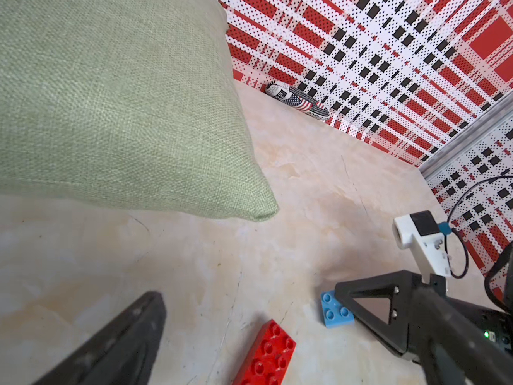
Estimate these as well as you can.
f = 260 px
1. If the end effector travels 10 inches straight along where it's pointed, does it stop short of the pillow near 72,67?
No
2. From the wrist cam's point of view, where is the red brick near 266,358 relative to the gripper's aim, horizontally and vertically? Roughly is fine. Tell me briefly.
Approximately 1 inch left and 6 inches down.
3. Which side of the fingers is the light blue brick near 331,307 on, and how far over? Roughly is fine. Tell me briefly.
Estimate: 2 inches right.
